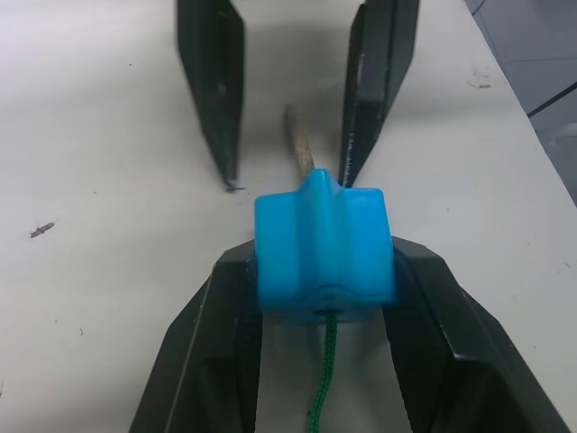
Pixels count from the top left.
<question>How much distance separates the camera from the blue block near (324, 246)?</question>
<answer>73 millimeters</answer>
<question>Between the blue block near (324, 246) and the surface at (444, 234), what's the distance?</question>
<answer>53 millimeters</answer>
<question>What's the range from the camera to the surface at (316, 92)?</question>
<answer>129 millimeters</answer>
